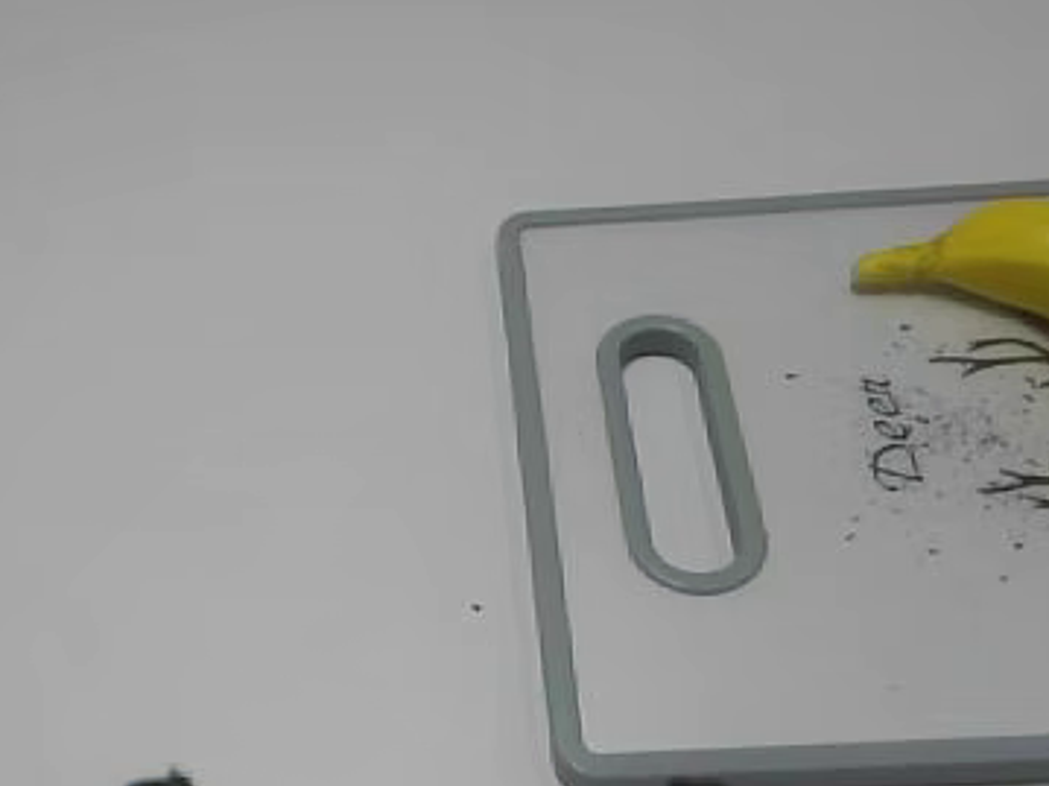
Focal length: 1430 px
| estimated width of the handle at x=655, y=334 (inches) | 1.6 |
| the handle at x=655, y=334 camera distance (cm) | 46.9 |
